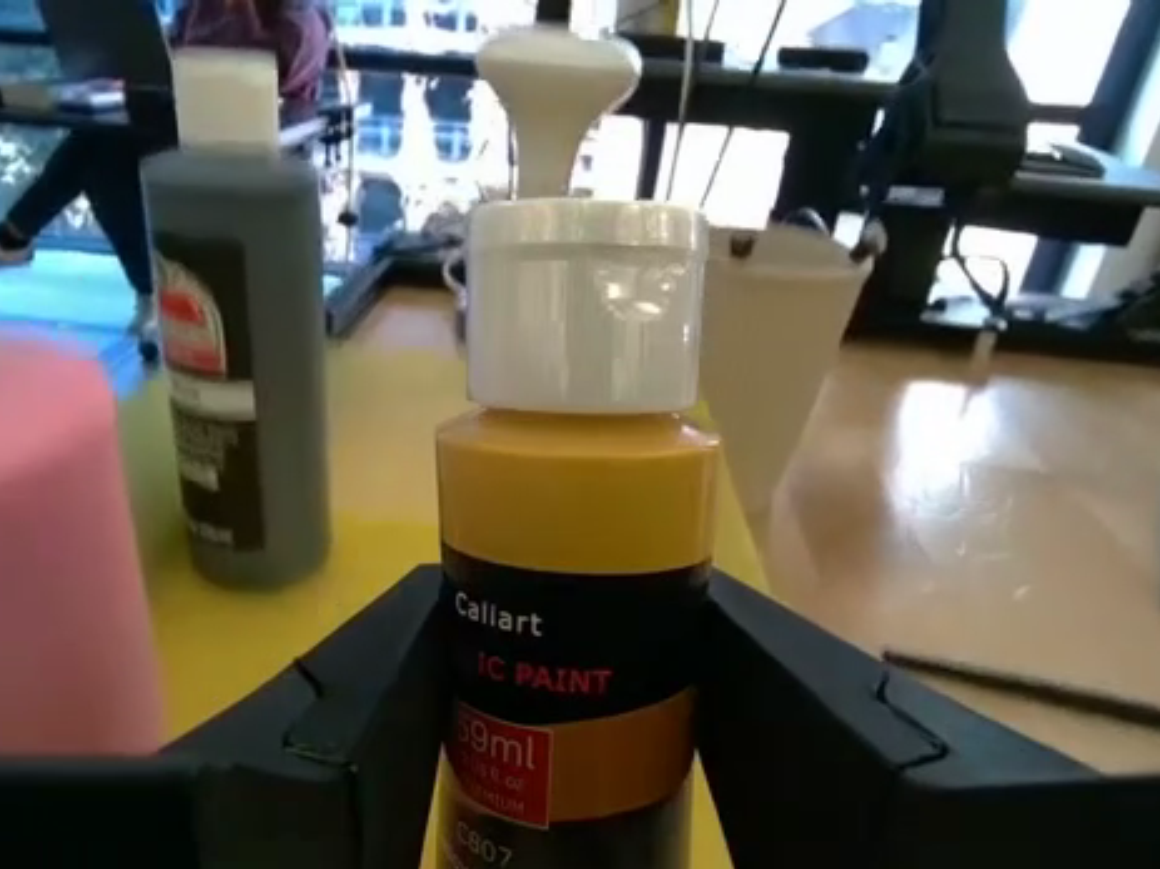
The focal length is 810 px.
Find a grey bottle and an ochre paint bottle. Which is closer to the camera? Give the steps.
Grey bottle: pixel (236, 221), depth ≈ 22.6 cm
Ochre paint bottle: pixel (574, 464), depth ≈ 8.1 cm
Depths: 8.1 < 22.6
Closer to the camera: ochre paint bottle
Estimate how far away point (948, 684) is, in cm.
25.9
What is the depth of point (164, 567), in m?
0.28
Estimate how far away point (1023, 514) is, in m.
0.36
